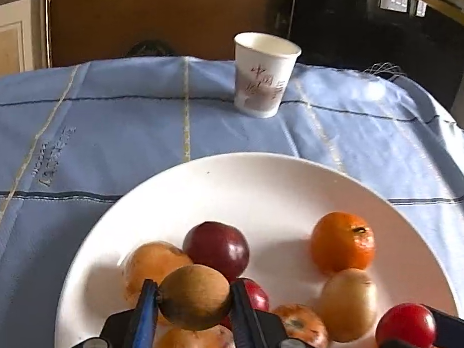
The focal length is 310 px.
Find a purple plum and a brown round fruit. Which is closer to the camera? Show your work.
Purple plum: pixel (216, 249), depth ≈ 16.9 cm
Brown round fruit: pixel (195, 297), depth ≈ 10.9 cm
Comparison: 10.9 < 16.9
Closer to the camera: brown round fruit
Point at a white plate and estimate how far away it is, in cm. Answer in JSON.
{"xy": [248, 184], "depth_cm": 23.2}
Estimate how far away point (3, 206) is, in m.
0.230
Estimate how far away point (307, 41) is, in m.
0.940
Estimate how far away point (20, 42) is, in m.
0.851
